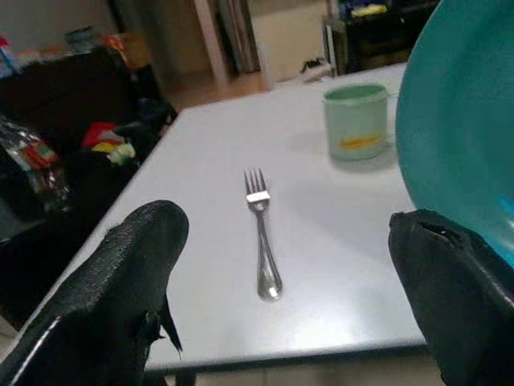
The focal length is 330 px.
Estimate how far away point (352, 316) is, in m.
0.233
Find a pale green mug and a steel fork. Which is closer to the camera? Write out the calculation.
Pale green mug: pixel (355, 121), depth ≈ 39.3 cm
Steel fork: pixel (263, 242), depth ≈ 32.5 cm
Comparison: 32.5 < 39.3
Closer: steel fork
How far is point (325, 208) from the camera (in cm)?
34.8
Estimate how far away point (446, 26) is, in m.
0.182
